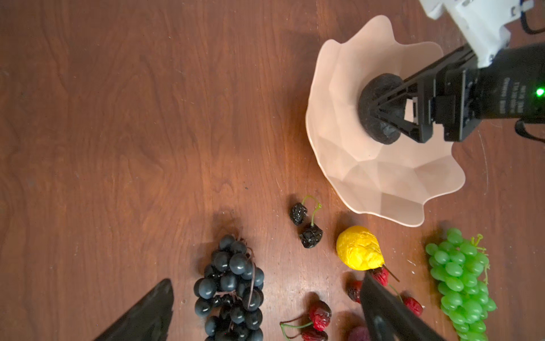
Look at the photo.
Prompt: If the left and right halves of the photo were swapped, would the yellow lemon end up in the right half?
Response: no

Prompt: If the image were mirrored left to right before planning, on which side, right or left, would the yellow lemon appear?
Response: left

